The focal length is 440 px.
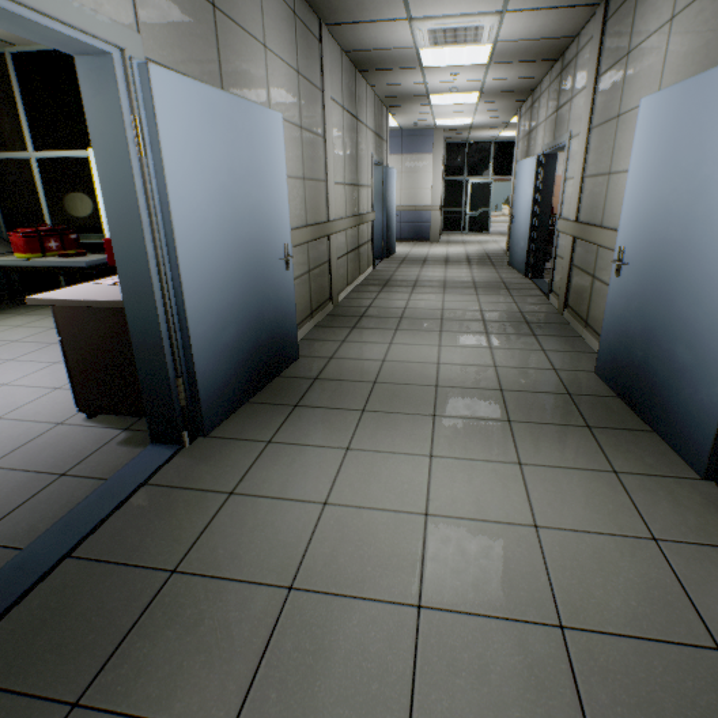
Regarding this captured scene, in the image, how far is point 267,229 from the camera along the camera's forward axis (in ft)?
10.7

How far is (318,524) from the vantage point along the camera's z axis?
6.77ft

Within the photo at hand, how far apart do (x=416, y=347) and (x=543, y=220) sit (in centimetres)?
447

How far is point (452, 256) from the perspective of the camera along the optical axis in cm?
1063

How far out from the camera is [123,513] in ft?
7.14

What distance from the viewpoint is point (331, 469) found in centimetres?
246

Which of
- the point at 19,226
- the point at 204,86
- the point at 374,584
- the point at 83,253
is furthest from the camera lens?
the point at 19,226

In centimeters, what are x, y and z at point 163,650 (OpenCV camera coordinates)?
(-65, 98, 153)

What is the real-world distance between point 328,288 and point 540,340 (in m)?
2.71

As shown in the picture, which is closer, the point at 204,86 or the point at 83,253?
the point at 204,86

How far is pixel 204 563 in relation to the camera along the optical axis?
1868 millimetres

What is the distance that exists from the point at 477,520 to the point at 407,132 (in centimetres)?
1310

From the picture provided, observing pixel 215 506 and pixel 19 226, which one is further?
pixel 19 226

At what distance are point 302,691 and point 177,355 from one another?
1792 mm

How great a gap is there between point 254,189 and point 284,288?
85 cm

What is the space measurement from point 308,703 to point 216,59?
11.2 ft

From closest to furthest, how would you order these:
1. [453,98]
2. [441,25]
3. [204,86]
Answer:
[204,86], [441,25], [453,98]

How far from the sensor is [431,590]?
1703 millimetres

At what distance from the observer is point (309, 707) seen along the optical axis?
134cm

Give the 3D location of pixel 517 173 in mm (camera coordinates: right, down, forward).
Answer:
(3110, -3633, 8287)

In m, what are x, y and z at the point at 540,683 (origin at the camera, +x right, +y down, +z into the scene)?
(0.57, 1.01, 1.38)

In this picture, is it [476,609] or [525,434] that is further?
[525,434]

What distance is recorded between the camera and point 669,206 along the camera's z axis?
2.51 meters
